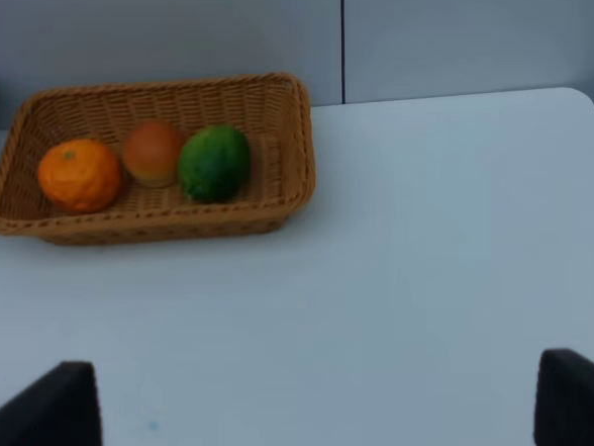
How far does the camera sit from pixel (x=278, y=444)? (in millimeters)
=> 460 mm
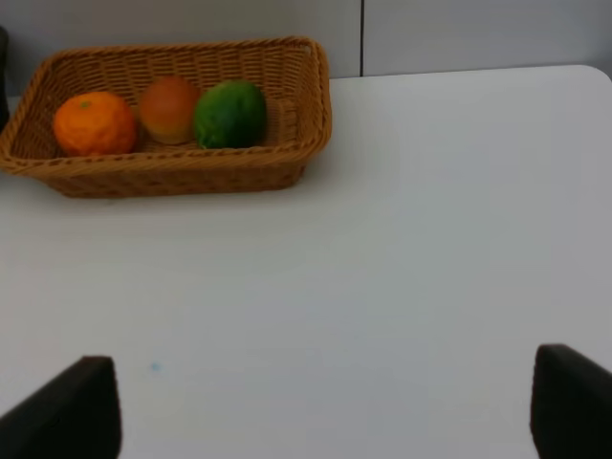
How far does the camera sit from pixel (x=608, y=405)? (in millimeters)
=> 91 mm
